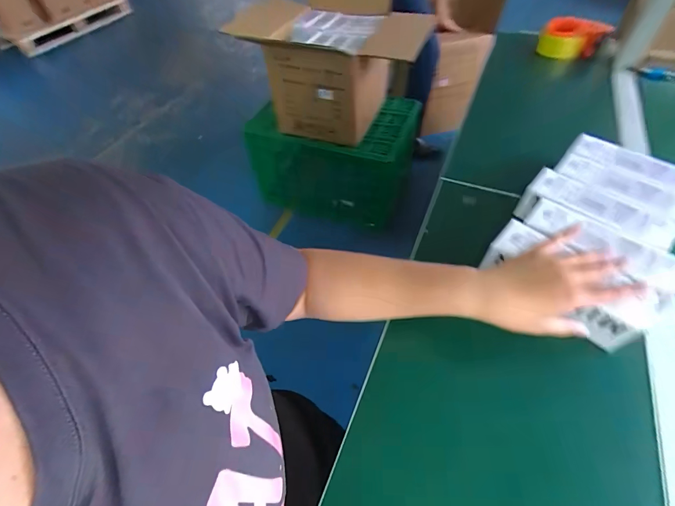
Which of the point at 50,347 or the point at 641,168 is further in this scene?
the point at 641,168

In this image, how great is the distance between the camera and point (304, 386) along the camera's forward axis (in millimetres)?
563

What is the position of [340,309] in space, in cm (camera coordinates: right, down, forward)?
(0.3, 6.9, 40.1)

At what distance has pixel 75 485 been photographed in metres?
0.152

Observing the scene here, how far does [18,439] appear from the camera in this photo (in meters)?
0.140

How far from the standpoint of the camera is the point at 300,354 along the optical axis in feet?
1.823

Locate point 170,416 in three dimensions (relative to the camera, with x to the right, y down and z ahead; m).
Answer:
(-0.095, 0.093, 0.189)

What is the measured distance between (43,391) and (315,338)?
0.415 meters

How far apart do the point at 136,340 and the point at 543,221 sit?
477 mm

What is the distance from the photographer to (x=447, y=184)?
1.923 feet

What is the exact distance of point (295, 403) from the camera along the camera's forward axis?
556 millimetres

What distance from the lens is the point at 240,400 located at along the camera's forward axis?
0.227 meters

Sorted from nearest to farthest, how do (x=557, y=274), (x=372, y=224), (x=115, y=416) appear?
(x=115, y=416), (x=557, y=274), (x=372, y=224)

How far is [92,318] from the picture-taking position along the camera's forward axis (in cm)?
16.9

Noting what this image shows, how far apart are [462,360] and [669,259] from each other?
0.907ft

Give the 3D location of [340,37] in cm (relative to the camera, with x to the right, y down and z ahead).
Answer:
(1.1, -73.1, 111.9)

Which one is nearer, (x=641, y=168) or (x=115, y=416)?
(x=115, y=416)

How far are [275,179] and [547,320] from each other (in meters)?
1.421

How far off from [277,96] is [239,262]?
3.801ft

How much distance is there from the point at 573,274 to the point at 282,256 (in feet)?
1.024

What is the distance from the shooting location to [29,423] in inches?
5.67

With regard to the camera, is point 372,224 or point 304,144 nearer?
point 304,144

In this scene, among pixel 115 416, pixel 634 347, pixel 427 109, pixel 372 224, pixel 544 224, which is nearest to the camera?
pixel 115 416
